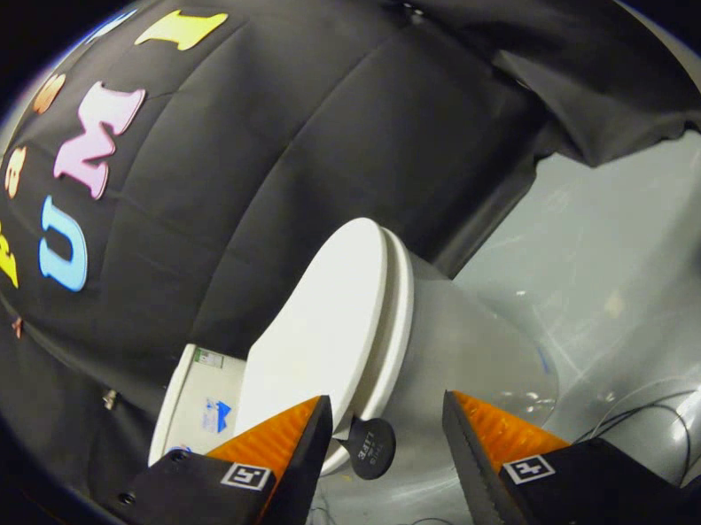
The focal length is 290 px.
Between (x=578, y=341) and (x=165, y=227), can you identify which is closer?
(x=578, y=341)

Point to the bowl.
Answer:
(465,358)

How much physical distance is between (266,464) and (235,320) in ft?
2.656

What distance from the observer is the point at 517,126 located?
2.130 ft

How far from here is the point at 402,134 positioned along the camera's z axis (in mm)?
640

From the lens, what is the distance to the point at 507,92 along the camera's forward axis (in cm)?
59.5

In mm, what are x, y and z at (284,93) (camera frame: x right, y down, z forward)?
(-165, -452, 557)

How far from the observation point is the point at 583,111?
46.8cm

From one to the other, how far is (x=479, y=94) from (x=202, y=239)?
0.848 metres

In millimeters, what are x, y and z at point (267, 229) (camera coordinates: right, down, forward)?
(-211, -96, 708)

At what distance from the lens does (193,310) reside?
2.539 feet

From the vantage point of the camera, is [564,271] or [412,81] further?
[412,81]

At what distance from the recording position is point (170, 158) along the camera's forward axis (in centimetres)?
58.4

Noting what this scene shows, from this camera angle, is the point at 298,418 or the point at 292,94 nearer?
the point at 298,418

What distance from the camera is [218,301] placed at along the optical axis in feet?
2.538

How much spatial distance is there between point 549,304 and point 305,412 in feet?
1.821

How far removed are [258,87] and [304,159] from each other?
250mm

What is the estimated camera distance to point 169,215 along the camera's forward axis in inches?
25.56
